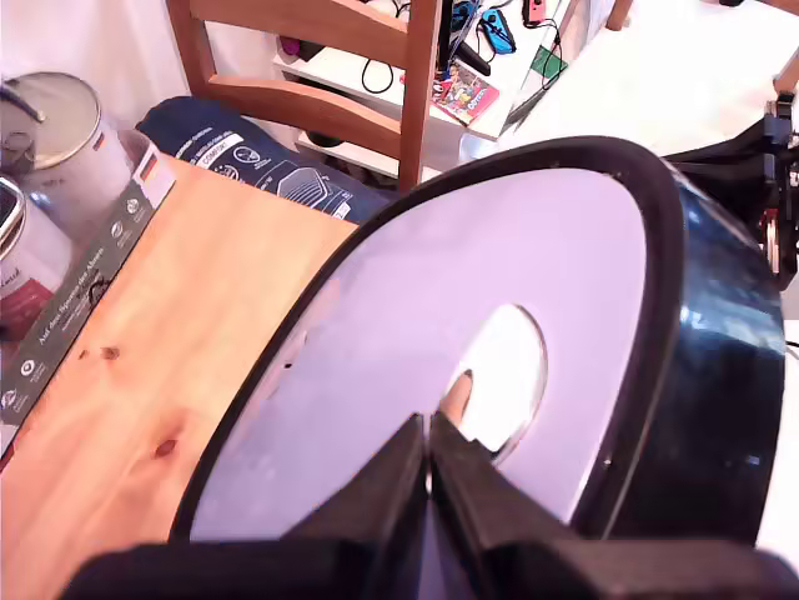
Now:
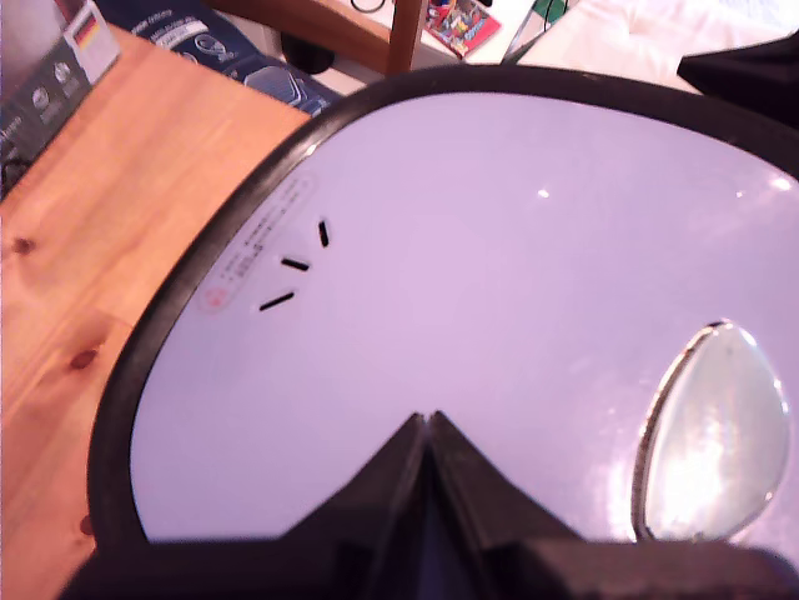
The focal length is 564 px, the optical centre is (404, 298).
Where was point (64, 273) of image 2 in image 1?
[145, 373]
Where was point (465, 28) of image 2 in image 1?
[467, 98]
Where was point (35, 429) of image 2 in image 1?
[131, 510]
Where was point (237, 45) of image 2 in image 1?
[269, 150]
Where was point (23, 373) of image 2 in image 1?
[118, 462]
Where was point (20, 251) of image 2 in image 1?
[108, 358]
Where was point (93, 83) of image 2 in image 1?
[156, 207]
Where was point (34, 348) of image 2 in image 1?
[125, 440]
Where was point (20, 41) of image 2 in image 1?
[101, 190]
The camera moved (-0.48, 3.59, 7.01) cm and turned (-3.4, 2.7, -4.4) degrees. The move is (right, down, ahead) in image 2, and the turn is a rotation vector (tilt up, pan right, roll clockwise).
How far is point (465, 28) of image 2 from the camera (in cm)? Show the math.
Match in image 1: (467, 98)
Lens distortion: small
Corrected for the turn = (467, 98) rotated by (3.4, -2.7, 4.4) degrees = (458, 65)
Disparity in y = 65 - 28 = 37 px
Pixels from centre = 65 - 298 = -233 px
Depth = (focal length * move down - pixels from centre * move ahead) / disparity = (564 * 3.59 - (-233) * 7.01) / 37 = (2024.76 - (-1633.33)) / 37 = 3658.09 / 37 = 98.9 cm
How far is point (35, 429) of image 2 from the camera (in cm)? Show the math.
Match in image 1: (131, 510)
Lens distortion: small
Corrected for the turn = (131, 510) rotated by (3.4, -2.7, 4.4) degrees = (89, 455)
Disparity in x = 89 - 35 = 54 px
Pixels from centre = 89 - 404 = -315 px
Depth = (focal length * move right - pixels from centre * move ahead) / disparity = (564 * (-0.48) - (-315) * 7.01) / 54 = (-270.72 - (-2208.15)) / 54 = 1937.43 / 54 = 35.9 cm
